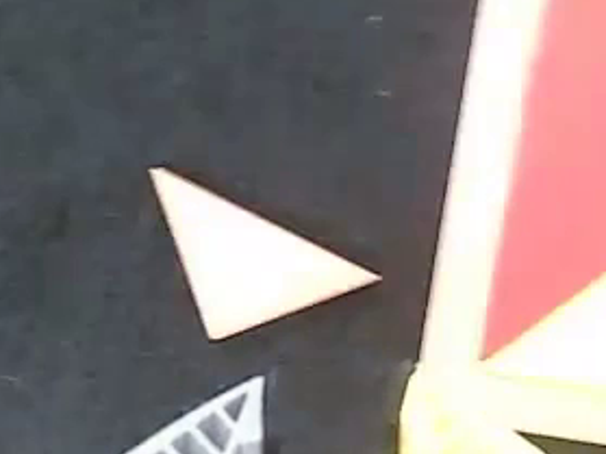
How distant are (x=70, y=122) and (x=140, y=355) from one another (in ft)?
0.153

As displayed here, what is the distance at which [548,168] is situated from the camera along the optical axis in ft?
0.663

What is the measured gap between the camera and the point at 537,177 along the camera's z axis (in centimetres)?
20.1

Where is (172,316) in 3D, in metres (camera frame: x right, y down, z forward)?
(-0.025, 0.017, 0.192)

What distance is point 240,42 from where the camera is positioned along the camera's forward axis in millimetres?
196

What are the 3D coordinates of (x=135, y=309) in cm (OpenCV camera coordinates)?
(-3.2, 1.6, 19.1)

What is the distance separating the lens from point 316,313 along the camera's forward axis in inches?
7.73

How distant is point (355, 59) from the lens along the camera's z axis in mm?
199

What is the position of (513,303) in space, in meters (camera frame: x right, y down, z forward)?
(0.043, 0.015, 0.199)

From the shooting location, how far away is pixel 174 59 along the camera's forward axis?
7.63 inches

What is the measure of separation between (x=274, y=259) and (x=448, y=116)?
1.81 inches

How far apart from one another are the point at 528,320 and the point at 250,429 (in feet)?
0.322

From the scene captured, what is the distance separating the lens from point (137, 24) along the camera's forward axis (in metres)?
0.193

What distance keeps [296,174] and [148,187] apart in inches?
1.14

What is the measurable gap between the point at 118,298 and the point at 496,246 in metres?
0.076

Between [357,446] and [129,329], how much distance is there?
0.168 feet

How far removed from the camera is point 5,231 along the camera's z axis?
188 millimetres

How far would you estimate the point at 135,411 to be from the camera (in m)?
0.191
